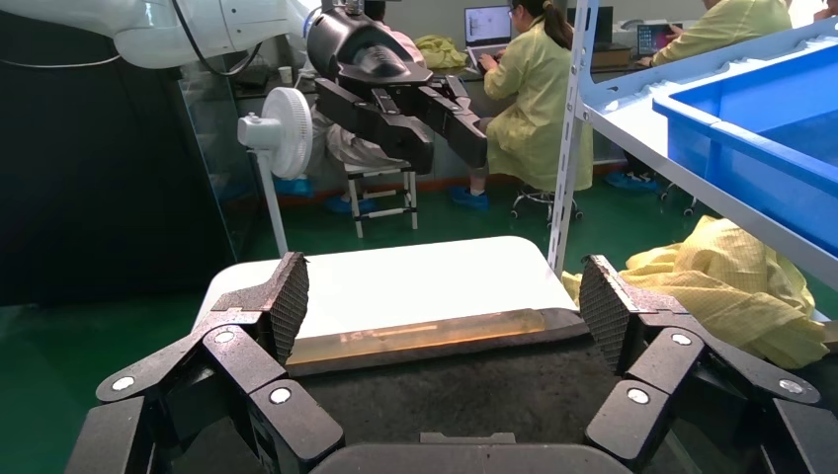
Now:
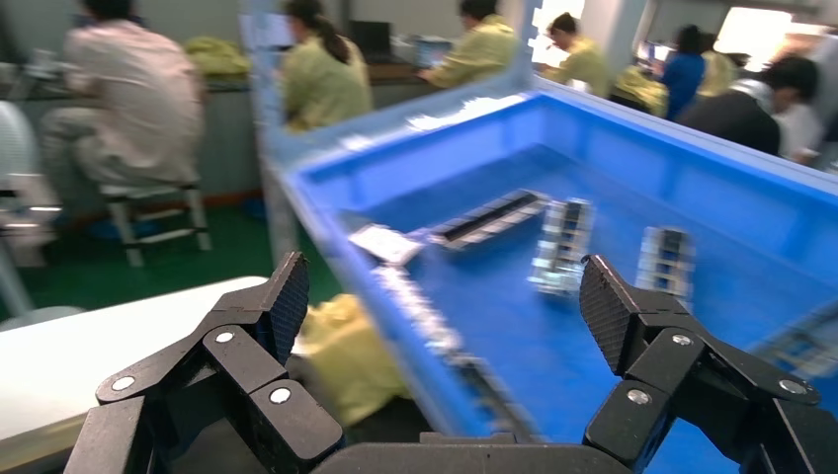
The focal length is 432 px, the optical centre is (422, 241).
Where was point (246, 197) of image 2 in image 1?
[450, 184]
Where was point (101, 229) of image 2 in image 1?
[334, 203]
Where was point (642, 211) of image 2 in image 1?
out of view
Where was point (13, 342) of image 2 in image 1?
[330, 263]
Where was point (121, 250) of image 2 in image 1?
[351, 222]
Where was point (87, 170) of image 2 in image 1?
[334, 151]
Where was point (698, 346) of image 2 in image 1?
on the gripper
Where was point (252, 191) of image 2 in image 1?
[454, 178]
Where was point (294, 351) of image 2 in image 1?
[572, 306]
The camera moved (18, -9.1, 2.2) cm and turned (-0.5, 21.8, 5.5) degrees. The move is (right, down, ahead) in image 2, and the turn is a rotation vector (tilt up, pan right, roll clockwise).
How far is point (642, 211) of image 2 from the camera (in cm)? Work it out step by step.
In image 1: out of view, so can't triangulate
Estimated depth ≈ 45.2 cm
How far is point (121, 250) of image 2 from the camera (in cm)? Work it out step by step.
In image 1: (351, 222)
Lens distortion: small
With the camera's turn undone = (351, 222) rotated by (0.5, -21.8, -5.5) degrees = (159, 232)
Parallax in x = 159 - 121 = 38 px
Pixels from centre = 159 - 422 = -263 px
Depth = (focal length * move right - pixels from centre * move ahead) / parallax = (432 * 18 - (-263) * 2.2) / 38 = (7776 - (-578.6)) / 38 = 8354.6 / 38 = 219.9 cm
